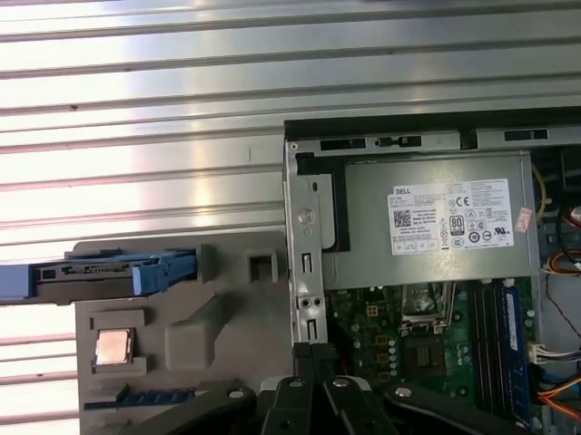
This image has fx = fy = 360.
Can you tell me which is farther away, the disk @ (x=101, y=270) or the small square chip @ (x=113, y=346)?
the small square chip
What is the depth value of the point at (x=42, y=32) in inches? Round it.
15 inches
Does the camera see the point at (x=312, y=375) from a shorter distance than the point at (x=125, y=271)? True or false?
true
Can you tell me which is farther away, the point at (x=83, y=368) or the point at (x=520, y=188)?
the point at (x=83, y=368)
